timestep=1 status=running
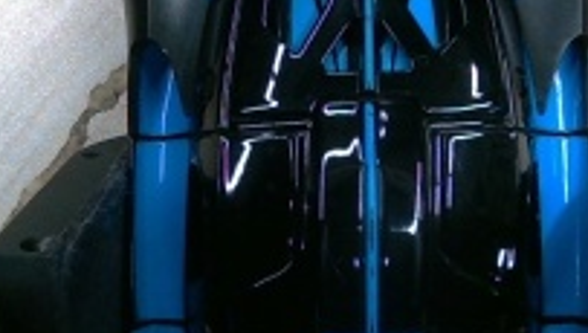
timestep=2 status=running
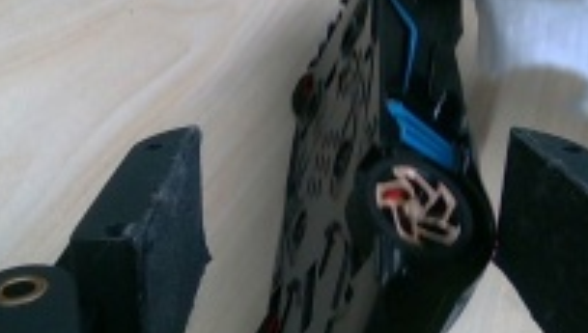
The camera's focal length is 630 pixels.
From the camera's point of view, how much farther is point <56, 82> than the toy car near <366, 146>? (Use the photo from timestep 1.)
It's 3.6 centimetres deeper.

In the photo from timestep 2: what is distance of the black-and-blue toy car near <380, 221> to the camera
It's about 8.5 centimetres away.

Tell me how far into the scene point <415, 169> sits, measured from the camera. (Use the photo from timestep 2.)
The depth is 9.3 centimetres.

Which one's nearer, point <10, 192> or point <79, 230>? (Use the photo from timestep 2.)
Point <79, 230> is in front.

